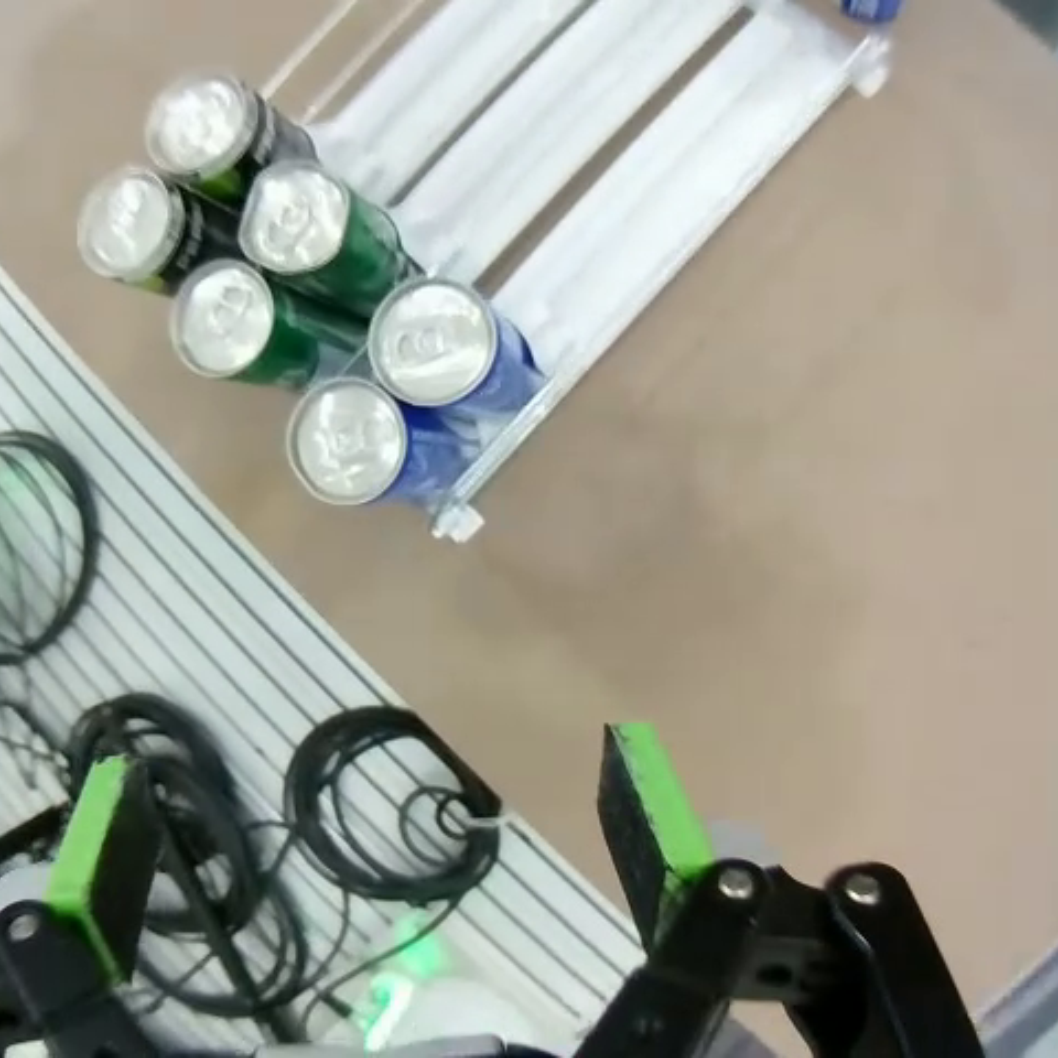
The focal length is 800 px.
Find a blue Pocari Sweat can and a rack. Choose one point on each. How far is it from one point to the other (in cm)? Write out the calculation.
Blue Pocari Sweat can: pixel (444, 351), depth: about 30.3 cm
Rack: pixel (497, 100), depth: about 41.7 cm
Gap across the image: about 18.9 cm
Depth gap = 41.7 - 30.3 = 11.4 cm
Distance = sqrt(gap across the image^2 + depth gap^2) = sqrt(18.9^2 + 11.4^2) = 22.1 cm
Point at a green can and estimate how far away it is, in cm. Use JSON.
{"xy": [311, 232], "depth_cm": 31.5}
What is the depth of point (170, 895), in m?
0.700
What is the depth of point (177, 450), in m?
0.504
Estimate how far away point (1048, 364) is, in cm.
34.4
